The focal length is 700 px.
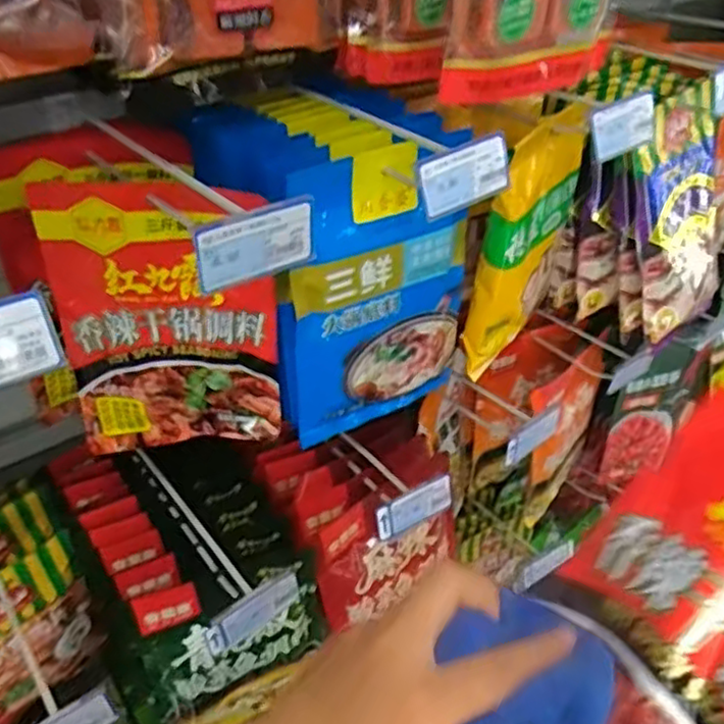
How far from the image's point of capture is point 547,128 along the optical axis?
628 mm

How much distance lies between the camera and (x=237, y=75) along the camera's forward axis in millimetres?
536

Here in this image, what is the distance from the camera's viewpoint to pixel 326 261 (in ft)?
1.91

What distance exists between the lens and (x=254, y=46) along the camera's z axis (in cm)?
53.1

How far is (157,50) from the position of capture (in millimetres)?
493

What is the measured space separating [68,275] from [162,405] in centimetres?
14.6

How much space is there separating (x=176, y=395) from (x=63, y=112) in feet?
0.89

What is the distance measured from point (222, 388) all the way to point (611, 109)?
412 mm

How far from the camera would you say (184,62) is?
1.626 ft

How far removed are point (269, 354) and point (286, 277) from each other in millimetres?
77

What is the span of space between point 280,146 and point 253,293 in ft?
0.41

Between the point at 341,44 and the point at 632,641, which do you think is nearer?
the point at 632,641

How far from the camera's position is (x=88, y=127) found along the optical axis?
0.63 m

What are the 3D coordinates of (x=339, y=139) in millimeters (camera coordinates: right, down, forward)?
(-20, -193, 601)

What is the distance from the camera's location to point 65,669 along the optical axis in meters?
0.80

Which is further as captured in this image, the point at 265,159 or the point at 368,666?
the point at 265,159

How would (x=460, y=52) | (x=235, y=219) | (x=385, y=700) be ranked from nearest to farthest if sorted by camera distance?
(x=385, y=700) < (x=235, y=219) < (x=460, y=52)

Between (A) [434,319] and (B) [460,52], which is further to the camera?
(A) [434,319]

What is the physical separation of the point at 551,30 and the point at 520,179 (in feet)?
0.39

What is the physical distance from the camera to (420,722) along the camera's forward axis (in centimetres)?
26.9

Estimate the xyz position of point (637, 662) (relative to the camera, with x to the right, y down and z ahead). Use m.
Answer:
(0.117, 0.128, 0.297)

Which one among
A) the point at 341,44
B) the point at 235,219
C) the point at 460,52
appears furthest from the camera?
the point at 341,44

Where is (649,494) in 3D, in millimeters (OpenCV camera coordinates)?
(139, 64, 337)
